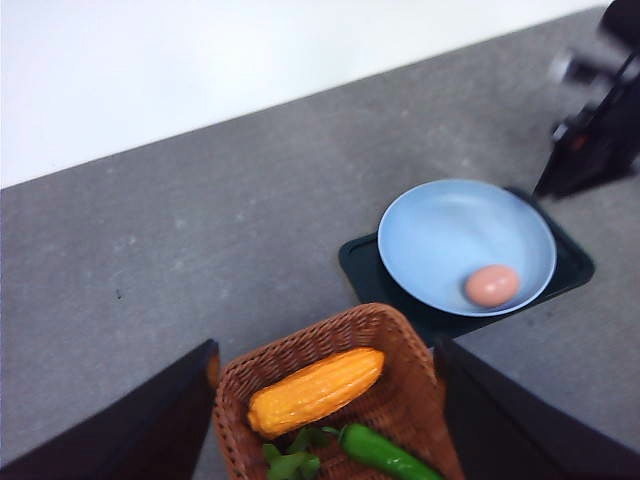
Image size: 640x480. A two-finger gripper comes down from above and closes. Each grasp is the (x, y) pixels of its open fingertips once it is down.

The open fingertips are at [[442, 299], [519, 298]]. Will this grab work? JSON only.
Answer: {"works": false, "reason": "slips"}

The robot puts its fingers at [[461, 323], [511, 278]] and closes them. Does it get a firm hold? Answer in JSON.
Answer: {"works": false, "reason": "off_balance"}

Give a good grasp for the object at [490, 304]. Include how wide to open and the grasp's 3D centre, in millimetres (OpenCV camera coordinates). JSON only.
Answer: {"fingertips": [[473, 269], [536, 318]], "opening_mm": 87, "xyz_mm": [194, 61, 518]}

